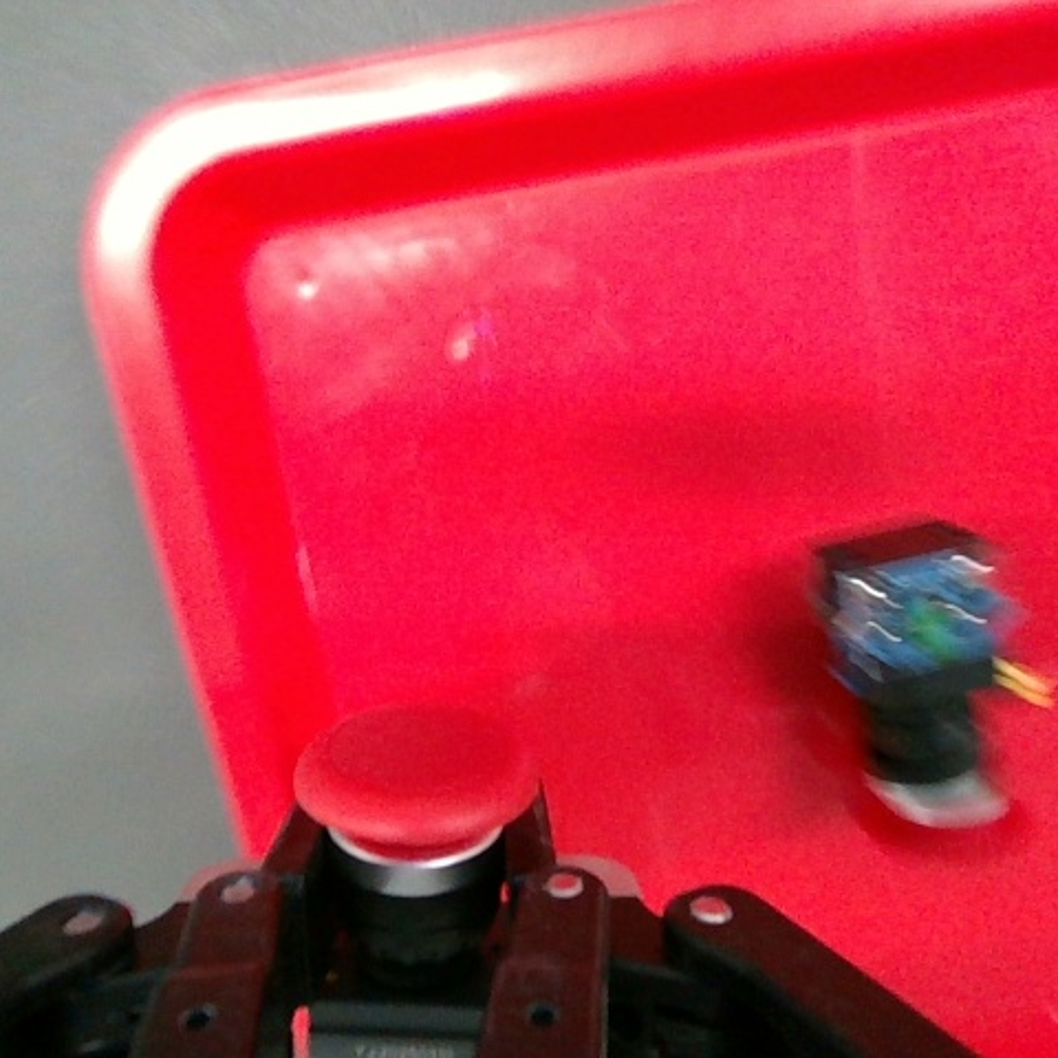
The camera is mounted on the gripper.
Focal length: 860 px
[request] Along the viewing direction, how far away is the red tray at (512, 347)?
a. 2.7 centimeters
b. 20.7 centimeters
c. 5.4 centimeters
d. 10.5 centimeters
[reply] b.
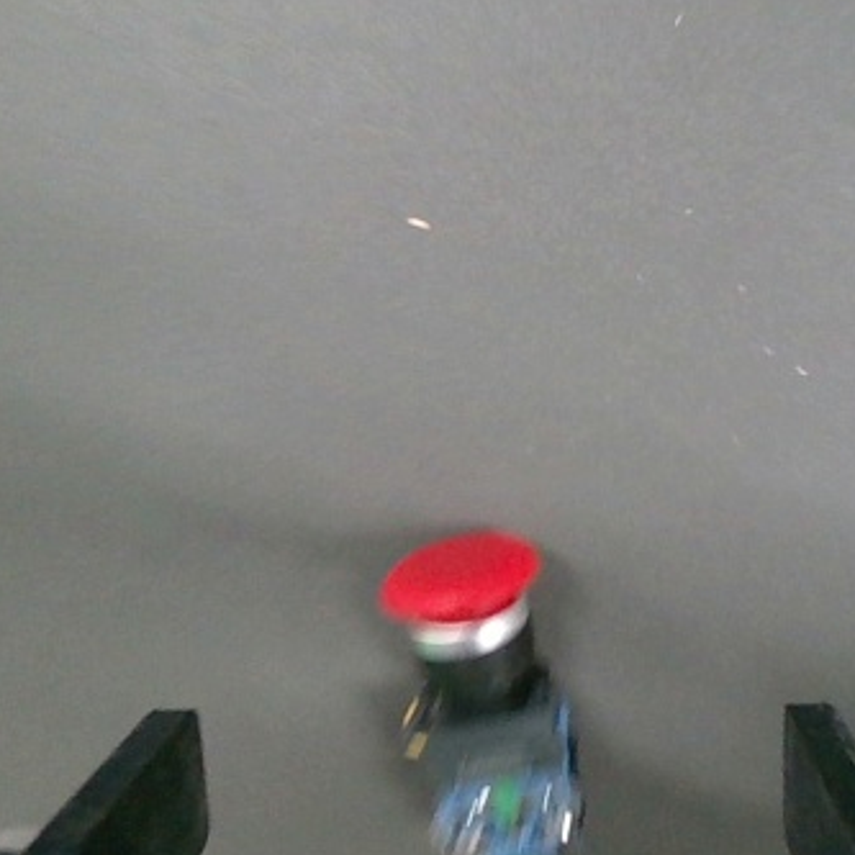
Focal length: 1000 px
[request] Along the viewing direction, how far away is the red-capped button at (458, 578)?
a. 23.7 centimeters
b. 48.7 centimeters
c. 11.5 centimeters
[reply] a.
